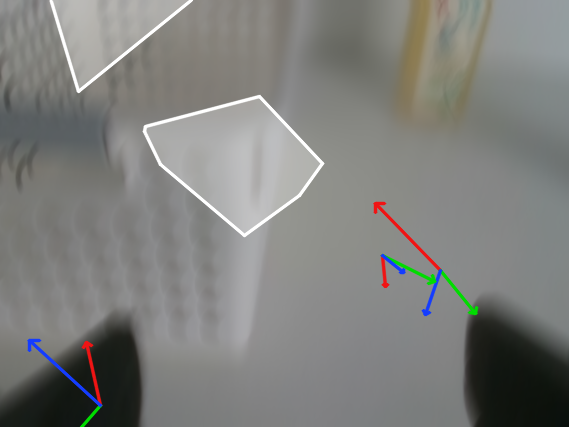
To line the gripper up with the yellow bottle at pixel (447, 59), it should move 13 cm to the right and 3 cm up.
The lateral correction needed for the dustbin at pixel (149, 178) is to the left.
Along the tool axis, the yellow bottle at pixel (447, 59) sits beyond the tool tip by 37 cm.
